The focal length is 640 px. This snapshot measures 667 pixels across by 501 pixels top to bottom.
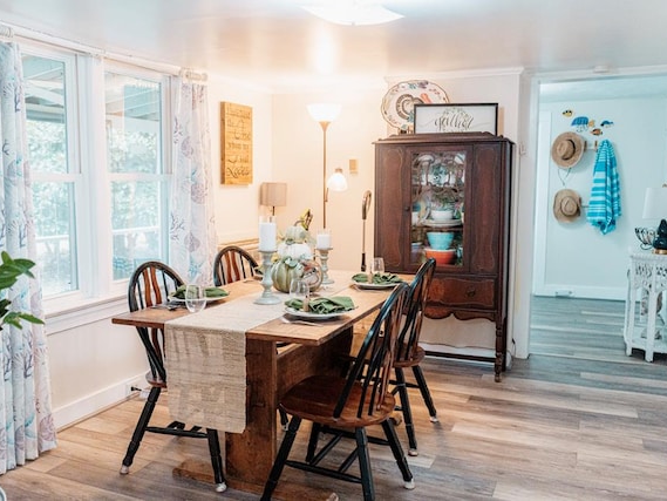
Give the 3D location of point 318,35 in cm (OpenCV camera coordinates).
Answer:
(-8, -115, 339)

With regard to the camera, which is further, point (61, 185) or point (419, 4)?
point (61, 185)

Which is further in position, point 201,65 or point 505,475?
point 201,65

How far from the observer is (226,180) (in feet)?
15.9

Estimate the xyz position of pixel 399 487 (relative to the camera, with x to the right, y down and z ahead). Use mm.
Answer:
(291, 1049, 2821)

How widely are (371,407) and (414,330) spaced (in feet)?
2.71

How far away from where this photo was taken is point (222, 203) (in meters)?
4.87

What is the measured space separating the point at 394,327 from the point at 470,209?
2.07 metres

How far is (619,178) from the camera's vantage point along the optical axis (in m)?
7.23

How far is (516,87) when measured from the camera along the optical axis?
14.9 ft

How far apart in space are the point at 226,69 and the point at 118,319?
2.42m

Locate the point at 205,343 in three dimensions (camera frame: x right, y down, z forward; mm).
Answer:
(-511, 370, 2533)

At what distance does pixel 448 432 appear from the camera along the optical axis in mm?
3436

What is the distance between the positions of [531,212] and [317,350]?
7.54ft

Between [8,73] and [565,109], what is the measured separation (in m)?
6.14

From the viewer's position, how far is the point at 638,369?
4.68 metres

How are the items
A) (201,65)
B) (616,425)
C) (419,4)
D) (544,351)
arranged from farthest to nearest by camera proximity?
(544,351) > (201,65) > (616,425) > (419,4)

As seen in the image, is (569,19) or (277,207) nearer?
(569,19)

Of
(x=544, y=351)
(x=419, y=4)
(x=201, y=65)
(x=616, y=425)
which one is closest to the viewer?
(x=419, y=4)

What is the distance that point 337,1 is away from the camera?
272 cm

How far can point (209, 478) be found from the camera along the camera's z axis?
2835mm

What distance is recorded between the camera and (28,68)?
3.39m

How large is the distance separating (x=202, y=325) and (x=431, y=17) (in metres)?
1.77
